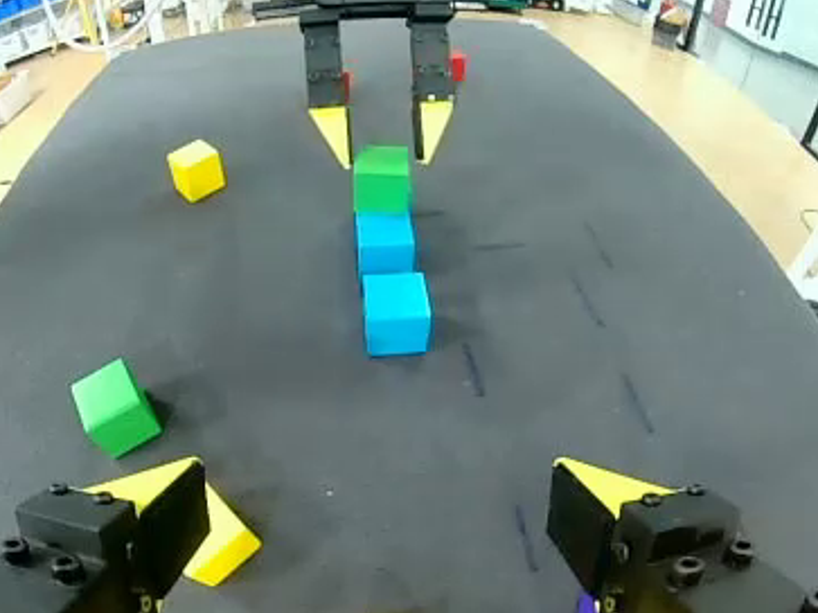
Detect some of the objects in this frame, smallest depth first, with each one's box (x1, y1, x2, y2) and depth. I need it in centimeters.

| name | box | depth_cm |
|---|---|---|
| yellow cube | [86, 457, 261, 586] | 14.8 |
| green cube | [72, 358, 162, 457] | 18.0 |
| blue cube | [363, 273, 433, 356] | 22.1 |
| green cube | [352, 146, 412, 214] | 24.7 |
| blue cube | [354, 212, 415, 277] | 25.4 |
| yellow cube | [167, 140, 225, 203] | 30.9 |

